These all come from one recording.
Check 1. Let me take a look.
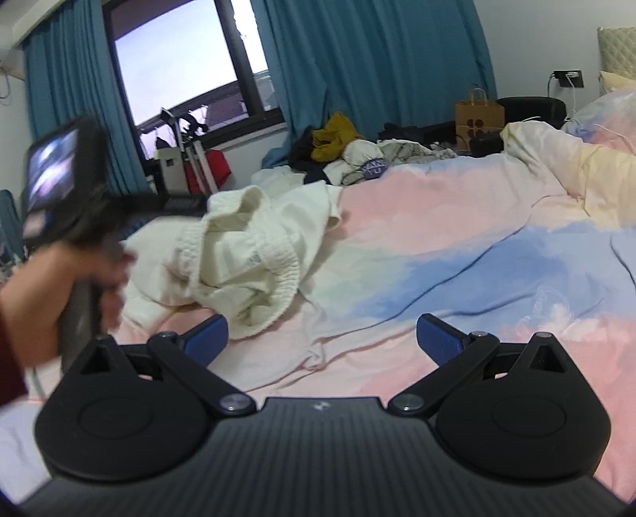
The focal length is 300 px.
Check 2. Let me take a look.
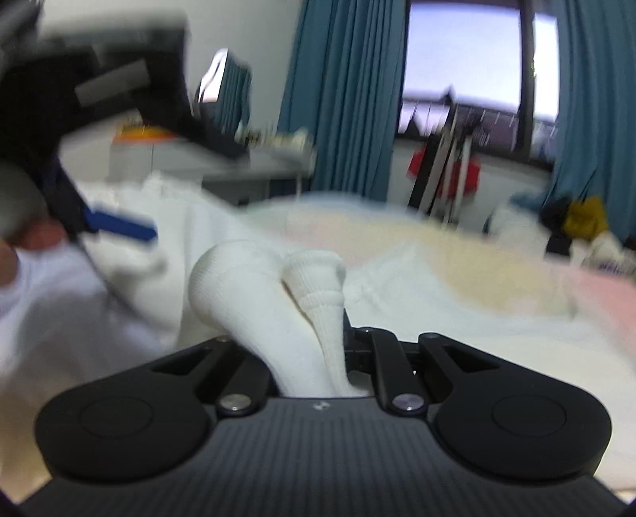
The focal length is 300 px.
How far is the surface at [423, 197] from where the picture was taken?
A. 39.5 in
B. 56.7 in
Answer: A. 39.5 in
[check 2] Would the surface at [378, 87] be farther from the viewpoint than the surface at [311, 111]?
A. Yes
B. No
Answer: B. No
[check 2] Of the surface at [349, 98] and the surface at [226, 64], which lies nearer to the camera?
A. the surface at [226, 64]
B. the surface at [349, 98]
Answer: A. the surface at [226, 64]
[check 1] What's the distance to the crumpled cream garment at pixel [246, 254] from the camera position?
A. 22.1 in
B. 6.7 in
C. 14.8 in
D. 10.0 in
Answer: C. 14.8 in
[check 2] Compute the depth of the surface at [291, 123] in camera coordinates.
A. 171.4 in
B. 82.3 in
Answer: B. 82.3 in
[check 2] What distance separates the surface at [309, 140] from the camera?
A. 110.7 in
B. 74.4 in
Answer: B. 74.4 in
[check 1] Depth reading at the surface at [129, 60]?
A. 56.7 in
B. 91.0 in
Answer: A. 56.7 in
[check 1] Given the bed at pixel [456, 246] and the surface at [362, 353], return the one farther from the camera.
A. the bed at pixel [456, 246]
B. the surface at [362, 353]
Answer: A. the bed at pixel [456, 246]
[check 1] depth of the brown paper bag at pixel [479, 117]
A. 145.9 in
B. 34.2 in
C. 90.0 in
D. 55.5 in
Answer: D. 55.5 in
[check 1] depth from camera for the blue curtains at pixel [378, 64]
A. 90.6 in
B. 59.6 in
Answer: B. 59.6 in
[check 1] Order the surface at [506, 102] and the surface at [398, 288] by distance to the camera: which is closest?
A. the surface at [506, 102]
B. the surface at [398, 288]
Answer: B. the surface at [398, 288]
